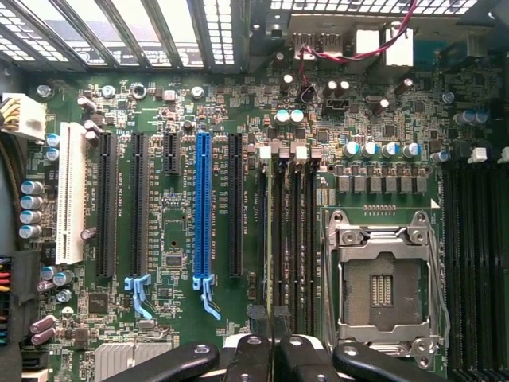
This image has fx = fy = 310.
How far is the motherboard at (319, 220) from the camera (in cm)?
20.2
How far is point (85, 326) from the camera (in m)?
0.199
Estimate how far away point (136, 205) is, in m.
0.199
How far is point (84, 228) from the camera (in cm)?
20.2
